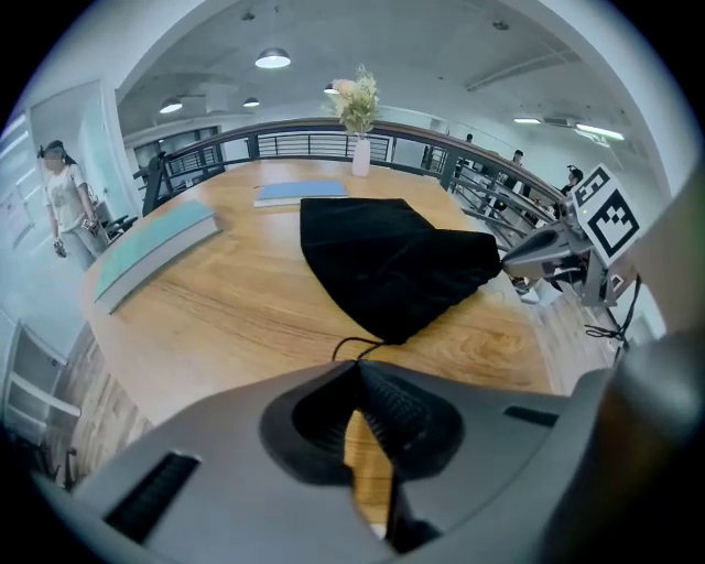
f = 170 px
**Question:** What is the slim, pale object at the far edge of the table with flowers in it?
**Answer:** A vase

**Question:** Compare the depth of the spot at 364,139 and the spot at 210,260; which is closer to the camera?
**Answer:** The spot at 210,260 is in front.

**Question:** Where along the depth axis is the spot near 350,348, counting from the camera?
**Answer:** Approximately 136 mm.

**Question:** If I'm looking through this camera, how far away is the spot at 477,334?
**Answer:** Somewhere near 153 mm.

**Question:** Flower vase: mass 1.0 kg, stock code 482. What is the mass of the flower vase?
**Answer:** 1.0 kg

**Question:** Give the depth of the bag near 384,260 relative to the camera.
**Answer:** That's 197 mm.

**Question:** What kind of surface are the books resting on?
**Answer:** They are resting on a light brown wooden tabletop.

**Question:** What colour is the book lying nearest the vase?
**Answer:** Blue

